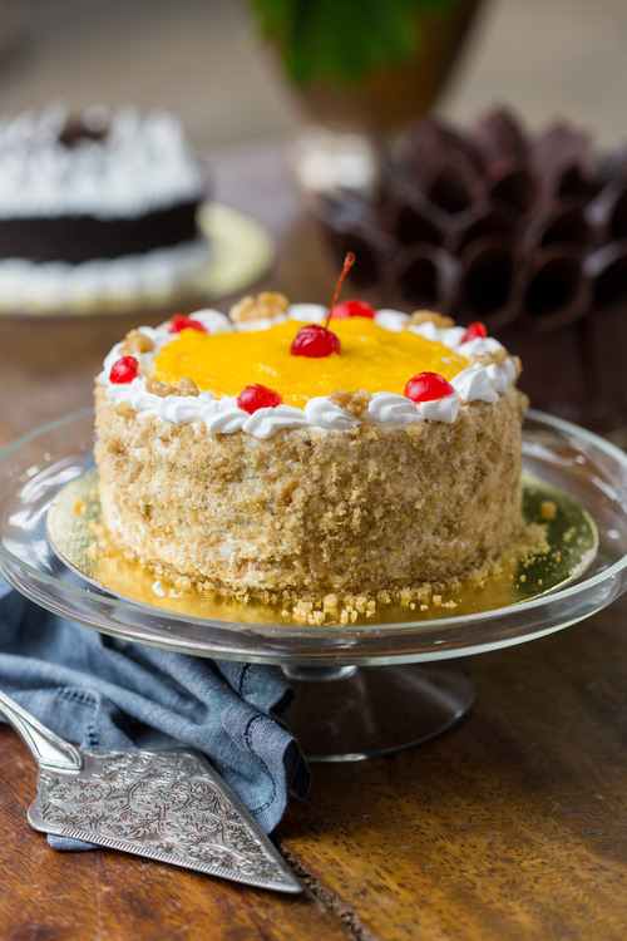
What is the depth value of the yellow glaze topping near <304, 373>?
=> Approx. 84.8 cm
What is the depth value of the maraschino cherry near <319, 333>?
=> Approx. 86.0 cm
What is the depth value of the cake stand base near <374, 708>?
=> Approx. 86.2 cm
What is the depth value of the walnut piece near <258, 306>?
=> Approx. 95.7 cm
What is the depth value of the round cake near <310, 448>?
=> Approx. 81.4 cm
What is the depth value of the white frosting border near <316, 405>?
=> Approx. 81.4 cm
